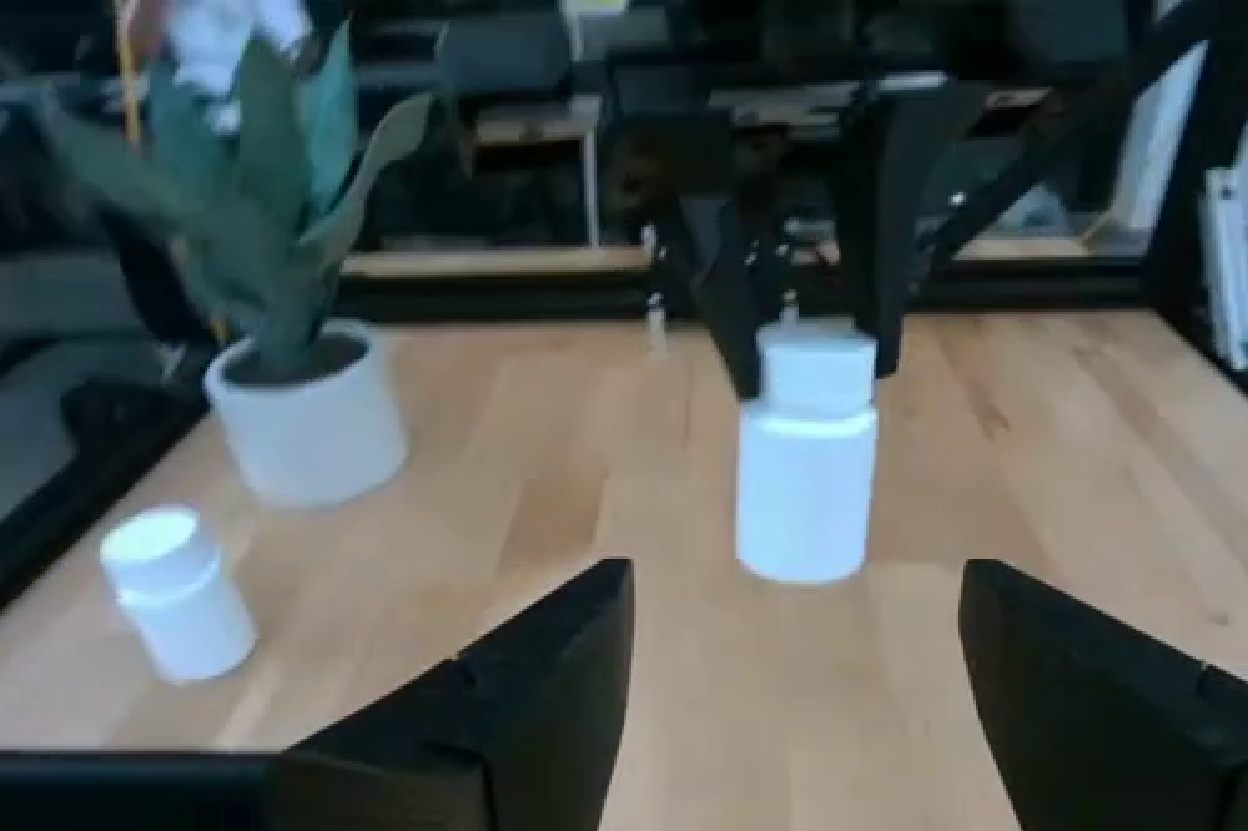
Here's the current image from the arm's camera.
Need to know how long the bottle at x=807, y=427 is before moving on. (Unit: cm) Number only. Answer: 7.6
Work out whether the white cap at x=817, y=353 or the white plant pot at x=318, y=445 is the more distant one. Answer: white plant pot
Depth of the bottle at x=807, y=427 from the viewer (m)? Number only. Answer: 0.226
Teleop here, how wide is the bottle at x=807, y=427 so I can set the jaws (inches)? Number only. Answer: 1.6
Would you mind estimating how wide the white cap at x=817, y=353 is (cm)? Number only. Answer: 3.0
